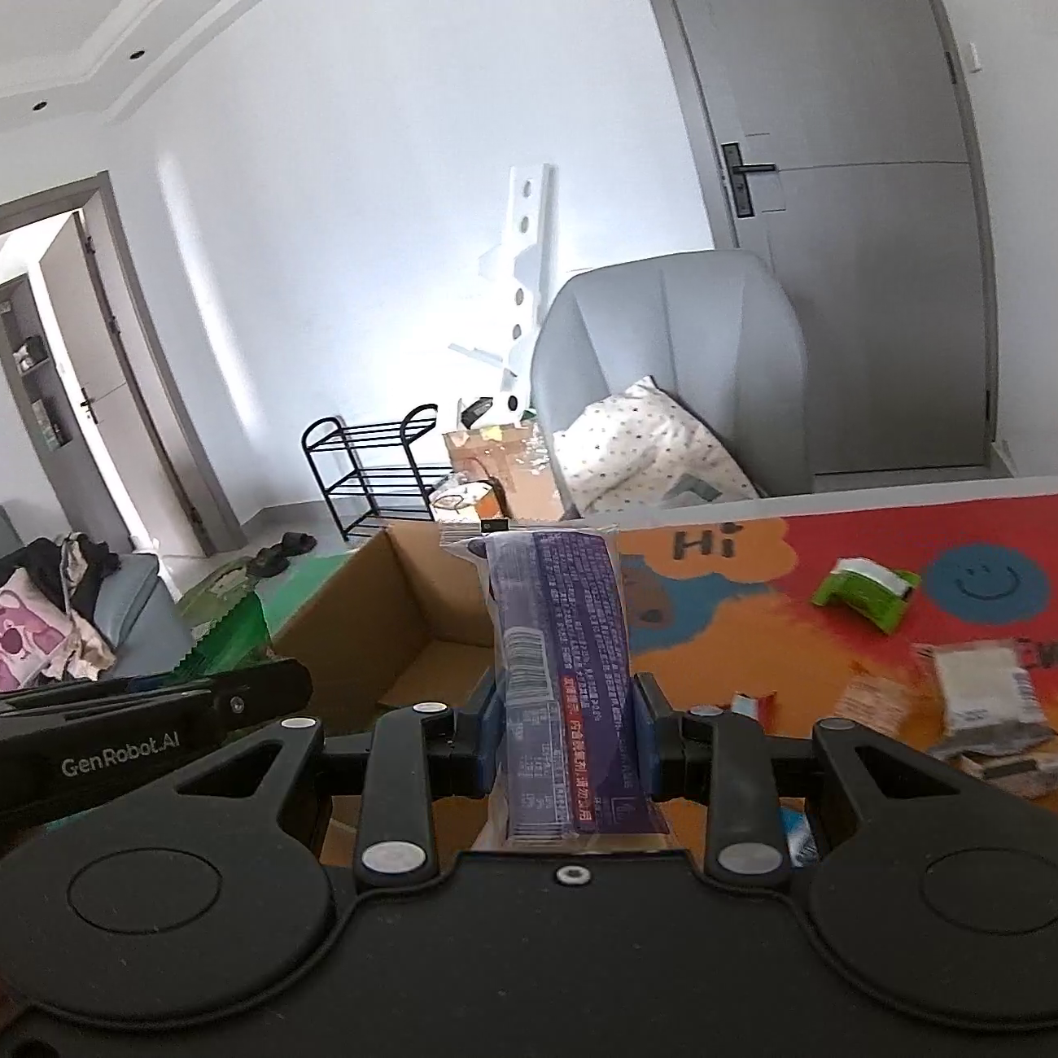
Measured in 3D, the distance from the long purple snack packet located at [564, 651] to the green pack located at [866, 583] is 0.29 metres.
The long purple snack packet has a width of 0.03 metres.
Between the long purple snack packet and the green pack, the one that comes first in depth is the long purple snack packet.
